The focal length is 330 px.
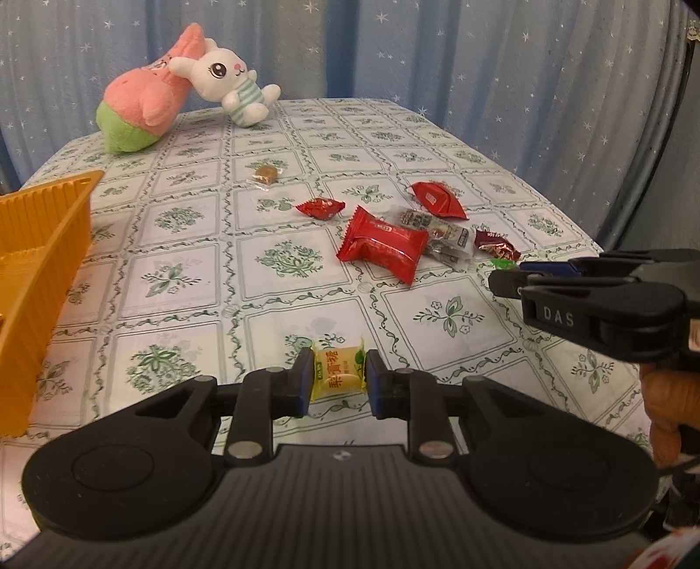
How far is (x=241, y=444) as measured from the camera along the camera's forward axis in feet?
0.20

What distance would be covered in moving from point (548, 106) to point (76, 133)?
1482 mm

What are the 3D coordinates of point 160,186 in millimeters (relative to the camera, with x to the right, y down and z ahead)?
(-217, -109, 341)

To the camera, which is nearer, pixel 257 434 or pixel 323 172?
pixel 257 434

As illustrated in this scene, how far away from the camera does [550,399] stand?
18.1 centimetres

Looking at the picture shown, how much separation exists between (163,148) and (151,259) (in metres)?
0.28

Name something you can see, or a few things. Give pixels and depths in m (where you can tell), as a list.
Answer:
- yellow candy (339, 377): 0.141 m
- orange basket (40, 245)
- lone brown candy (265, 175): 0.349 m
- desk (184, 280): 0.242 m

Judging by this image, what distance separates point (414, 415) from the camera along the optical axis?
75 millimetres

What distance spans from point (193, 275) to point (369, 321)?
0.474ft

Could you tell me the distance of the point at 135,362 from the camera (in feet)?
0.60

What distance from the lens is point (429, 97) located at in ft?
2.59

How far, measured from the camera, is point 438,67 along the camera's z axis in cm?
72.6

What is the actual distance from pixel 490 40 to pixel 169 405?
968 mm

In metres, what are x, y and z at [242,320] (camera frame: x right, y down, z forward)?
(-0.068, 0.030, 0.219)

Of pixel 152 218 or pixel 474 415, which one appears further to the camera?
pixel 152 218

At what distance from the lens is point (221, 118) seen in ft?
1.80

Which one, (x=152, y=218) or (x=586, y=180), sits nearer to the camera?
(x=152, y=218)

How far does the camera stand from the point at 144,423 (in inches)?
2.44
